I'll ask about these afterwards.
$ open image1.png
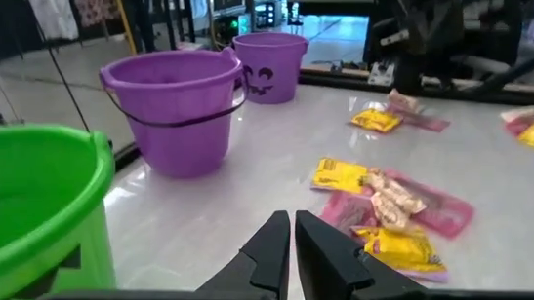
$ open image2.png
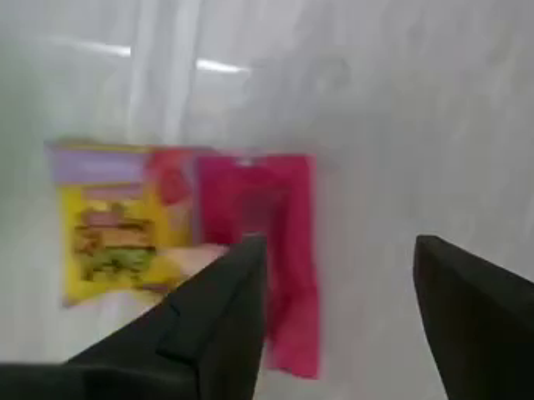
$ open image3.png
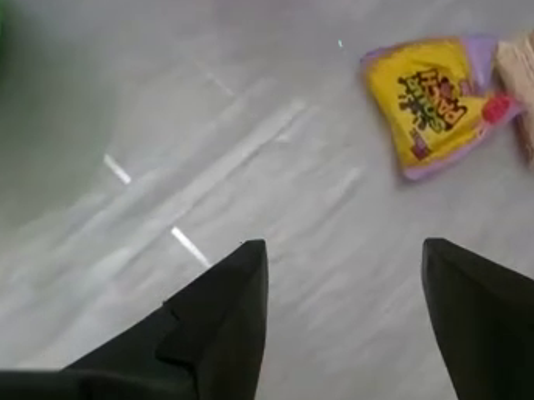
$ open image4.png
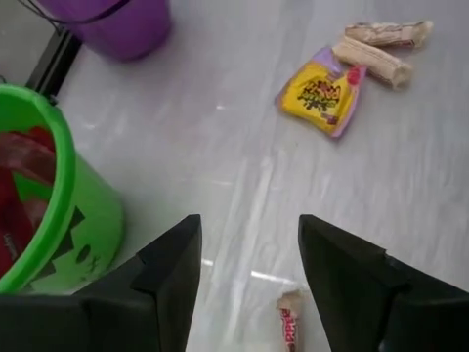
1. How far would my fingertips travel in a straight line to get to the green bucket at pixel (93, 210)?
167 millimetres.
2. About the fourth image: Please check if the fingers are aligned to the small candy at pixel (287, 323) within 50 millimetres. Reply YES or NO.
NO.
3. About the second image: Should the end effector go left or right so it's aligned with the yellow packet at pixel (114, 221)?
Left.
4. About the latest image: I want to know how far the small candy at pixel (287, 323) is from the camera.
237 millimetres.
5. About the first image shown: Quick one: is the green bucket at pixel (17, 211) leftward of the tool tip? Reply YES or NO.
YES.
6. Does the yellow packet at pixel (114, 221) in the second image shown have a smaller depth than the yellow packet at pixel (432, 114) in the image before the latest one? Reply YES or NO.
YES.
